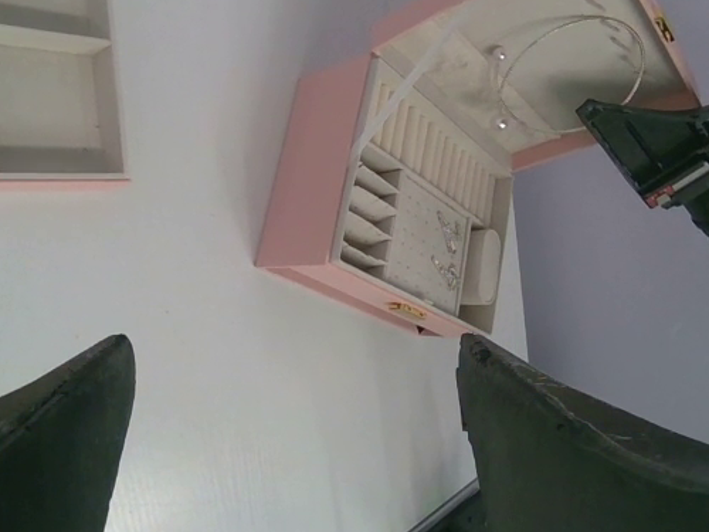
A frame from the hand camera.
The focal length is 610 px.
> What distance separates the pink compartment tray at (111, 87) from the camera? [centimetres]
about 36.6 centimetres
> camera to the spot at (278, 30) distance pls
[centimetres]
about 50.2 centimetres
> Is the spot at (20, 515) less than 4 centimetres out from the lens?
no
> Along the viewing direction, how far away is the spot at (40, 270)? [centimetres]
about 35.0 centimetres
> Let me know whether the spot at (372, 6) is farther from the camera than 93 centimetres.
no
